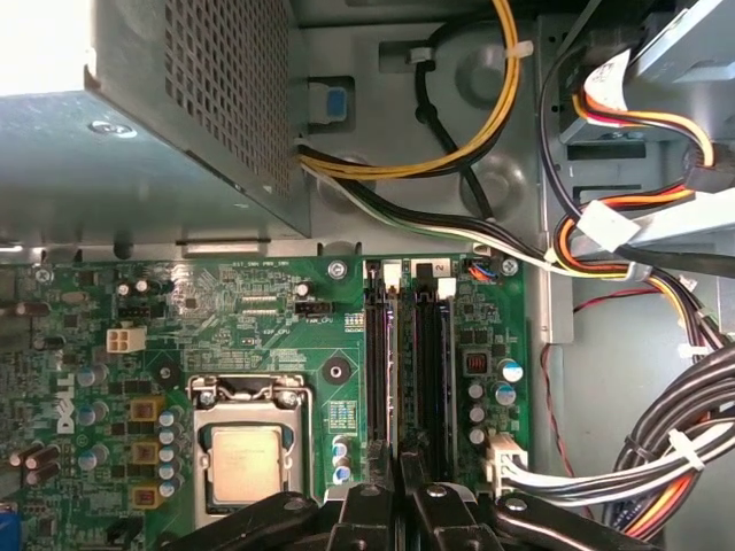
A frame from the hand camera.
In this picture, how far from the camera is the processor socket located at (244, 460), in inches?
7.5 in or so.
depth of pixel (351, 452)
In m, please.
I'd say 0.191 m.
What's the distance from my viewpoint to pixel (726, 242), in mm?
Estimated at 123 mm.
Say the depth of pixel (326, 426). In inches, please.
Pixel (326, 426) sits about 7.6 in away.
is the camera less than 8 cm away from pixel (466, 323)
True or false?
false
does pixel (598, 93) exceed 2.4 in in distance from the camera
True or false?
true
